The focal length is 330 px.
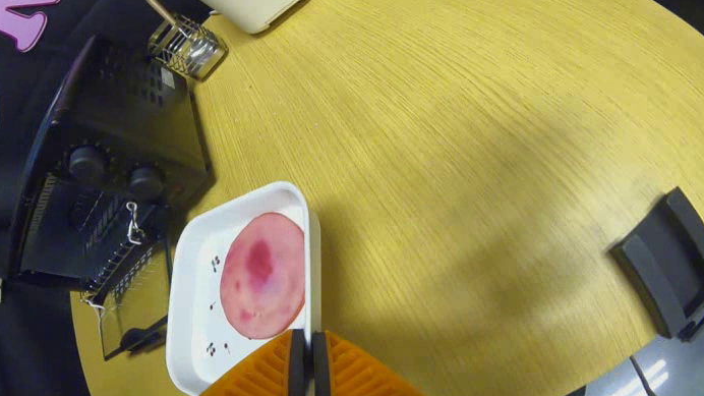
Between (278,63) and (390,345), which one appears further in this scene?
(278,63)

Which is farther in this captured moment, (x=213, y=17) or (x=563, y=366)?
(x=213, y=17)

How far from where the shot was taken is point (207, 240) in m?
0.242

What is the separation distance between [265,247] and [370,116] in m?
0.146

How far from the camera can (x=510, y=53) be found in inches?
8.36

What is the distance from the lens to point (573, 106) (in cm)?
18.1

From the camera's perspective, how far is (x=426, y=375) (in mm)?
183

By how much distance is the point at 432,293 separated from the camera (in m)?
0.199

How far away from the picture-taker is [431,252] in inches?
8.15

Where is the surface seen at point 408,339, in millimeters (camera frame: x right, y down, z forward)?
(39, 104, 197)

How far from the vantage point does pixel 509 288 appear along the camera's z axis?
17.6 cm

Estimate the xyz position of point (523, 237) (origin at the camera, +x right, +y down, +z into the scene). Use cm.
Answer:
(10.3, 2.7, 18.1)

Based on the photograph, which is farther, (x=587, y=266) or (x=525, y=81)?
(x=525, y=81)

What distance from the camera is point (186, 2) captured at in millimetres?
563

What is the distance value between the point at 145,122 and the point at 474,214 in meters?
0.310

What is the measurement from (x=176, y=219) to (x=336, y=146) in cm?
23.6

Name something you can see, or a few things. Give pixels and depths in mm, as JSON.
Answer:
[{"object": "table", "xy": [469, 124], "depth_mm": 218}, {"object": "round pink food", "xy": [262, 275], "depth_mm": 186}, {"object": "rack", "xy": [117, 250], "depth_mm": 340}, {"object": "white tray", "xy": [194, 328], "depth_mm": 212}]

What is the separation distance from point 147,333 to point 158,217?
161mm
